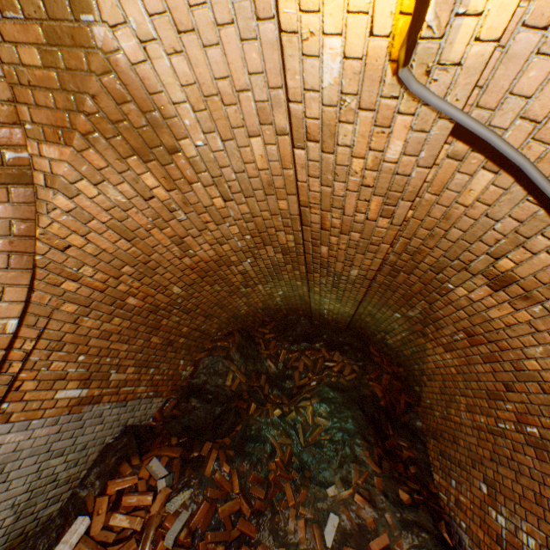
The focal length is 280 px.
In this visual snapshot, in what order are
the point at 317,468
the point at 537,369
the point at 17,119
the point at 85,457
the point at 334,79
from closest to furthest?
the point at 334,79
the point at 17,119
the point at 537,369
the point at 85,457
the point at 317,468

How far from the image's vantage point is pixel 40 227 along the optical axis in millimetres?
1888

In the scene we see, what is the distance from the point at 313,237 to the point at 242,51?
1.67m

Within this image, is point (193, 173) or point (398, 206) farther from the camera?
point (193, 173)

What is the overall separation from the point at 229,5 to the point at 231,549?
4823 mm

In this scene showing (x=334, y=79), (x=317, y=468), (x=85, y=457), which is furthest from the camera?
(x=317, y=468)

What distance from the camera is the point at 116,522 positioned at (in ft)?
9.42

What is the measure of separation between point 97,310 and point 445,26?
3208 millimetres

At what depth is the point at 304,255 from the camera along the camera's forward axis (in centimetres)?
351

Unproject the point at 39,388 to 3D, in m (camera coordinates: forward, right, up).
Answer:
(2.52, -2.16, -1.04)

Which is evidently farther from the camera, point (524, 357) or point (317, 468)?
point (317, 468)

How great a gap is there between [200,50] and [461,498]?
534 centimetres

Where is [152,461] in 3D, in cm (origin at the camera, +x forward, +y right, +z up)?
(338, -151, -229)

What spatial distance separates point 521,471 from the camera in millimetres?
2613

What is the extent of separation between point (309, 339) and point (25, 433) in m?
5.11

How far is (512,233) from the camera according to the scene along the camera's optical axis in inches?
66.0

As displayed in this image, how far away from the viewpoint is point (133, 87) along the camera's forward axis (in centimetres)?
145

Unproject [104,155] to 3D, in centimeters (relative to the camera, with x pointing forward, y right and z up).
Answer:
(174, -108, 75)

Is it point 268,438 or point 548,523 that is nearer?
point 548,523

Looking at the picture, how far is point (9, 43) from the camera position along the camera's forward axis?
4.69 ft

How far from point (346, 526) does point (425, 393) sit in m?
2.41

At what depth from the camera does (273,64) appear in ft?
4.54

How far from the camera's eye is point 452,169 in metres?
1.60
